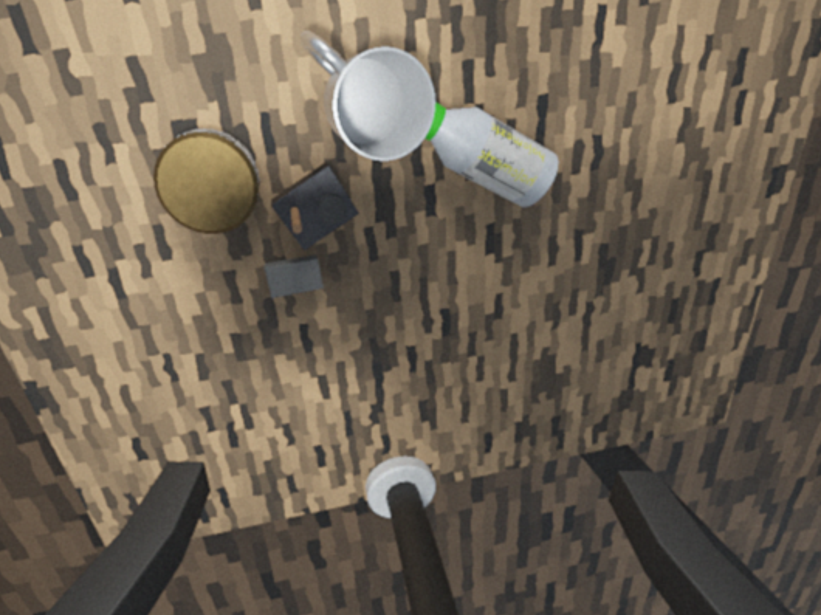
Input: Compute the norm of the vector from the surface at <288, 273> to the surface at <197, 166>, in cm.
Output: Roughly 12.7 centimeters
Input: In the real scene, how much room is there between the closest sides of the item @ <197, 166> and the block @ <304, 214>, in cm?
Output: Roughly 1.2 centimeters
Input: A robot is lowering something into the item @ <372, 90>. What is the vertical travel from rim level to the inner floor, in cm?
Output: Roughly 9.3 centimeters
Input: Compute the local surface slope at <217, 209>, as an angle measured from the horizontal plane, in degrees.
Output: Roughly 0°
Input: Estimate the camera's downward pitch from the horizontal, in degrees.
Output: Roughly 62°
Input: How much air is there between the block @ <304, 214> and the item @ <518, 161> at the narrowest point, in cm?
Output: Roughly 7.9 centimeters
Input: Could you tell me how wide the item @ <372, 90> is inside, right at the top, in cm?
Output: Roughly 7.1 centimeters
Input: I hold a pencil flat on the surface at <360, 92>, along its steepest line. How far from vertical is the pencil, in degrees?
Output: Roughly 90°
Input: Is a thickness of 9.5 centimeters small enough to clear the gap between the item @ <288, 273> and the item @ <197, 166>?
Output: No
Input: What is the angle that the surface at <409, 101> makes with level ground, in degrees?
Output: Roughly 89°
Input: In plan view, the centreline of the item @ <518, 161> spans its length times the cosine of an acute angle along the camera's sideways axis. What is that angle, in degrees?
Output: Roughly 28°
